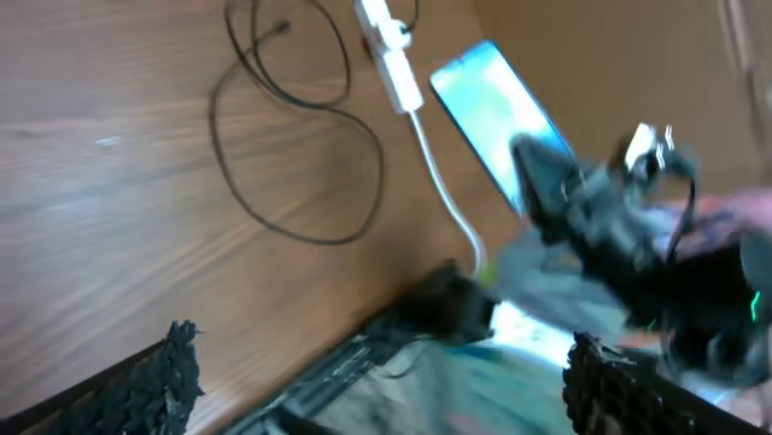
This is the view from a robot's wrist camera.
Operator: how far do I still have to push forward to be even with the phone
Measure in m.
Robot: 0.32 m
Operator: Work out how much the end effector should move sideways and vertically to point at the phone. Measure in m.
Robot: Right: 0.10 m and up: 0.01 m
